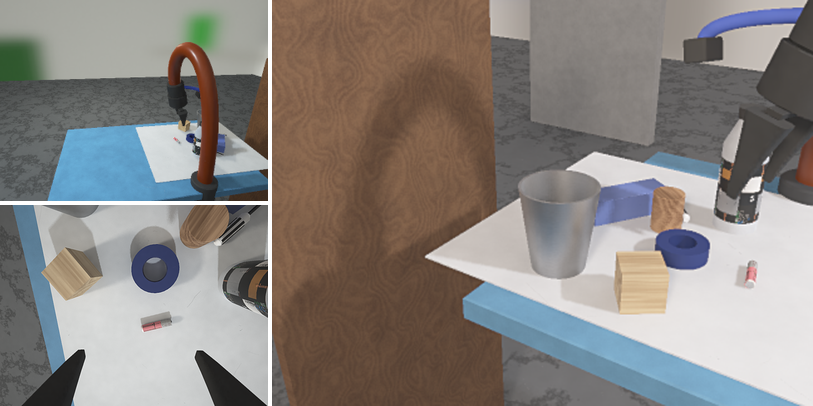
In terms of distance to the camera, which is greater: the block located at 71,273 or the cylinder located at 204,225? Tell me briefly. The more distant is the block.
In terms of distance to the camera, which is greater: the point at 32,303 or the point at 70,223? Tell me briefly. The more distant is the point at 32,303.
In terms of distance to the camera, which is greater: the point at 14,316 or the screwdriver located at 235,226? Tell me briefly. The more distant is the point at 14,316.
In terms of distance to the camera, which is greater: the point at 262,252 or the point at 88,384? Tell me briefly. The more distant is the point at 88,384.
